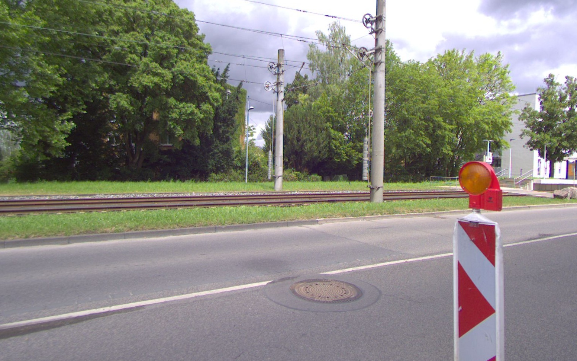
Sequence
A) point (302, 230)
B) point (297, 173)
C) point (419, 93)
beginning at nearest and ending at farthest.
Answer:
point (302, 230) → point (297, 173) → point (419, 93)

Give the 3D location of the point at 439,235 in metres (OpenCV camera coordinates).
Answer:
(3.45, 1.21, 8.47)

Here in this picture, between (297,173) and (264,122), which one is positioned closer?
(297,173)

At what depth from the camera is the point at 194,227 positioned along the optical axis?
8.46 metres

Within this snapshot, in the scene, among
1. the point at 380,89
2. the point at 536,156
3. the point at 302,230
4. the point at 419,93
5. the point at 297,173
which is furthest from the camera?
the point at 536,156

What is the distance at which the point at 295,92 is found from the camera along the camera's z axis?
46.0 meters

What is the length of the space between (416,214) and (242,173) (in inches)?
943

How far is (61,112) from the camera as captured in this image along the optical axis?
2493 cm

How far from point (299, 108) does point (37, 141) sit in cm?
2541

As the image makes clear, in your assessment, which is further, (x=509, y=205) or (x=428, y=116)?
(x=428, y=116)

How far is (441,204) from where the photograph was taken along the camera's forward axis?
13681 mm

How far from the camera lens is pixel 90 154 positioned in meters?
28.0

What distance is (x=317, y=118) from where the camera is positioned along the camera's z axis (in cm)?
3829

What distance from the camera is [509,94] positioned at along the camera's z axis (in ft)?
167

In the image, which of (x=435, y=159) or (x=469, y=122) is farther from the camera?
(x=435, y=159)

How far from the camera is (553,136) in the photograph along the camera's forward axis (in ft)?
151

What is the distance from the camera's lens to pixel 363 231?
863cm

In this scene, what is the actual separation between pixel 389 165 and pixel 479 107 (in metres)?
13.0

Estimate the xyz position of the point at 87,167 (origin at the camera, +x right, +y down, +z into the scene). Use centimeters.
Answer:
(-1587, -98, 2865)

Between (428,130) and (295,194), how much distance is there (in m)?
29.9

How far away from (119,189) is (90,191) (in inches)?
50.2

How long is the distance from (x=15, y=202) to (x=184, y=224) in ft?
29.5

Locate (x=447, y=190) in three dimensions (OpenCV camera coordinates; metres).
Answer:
(11.17, 0.64, 25.90)
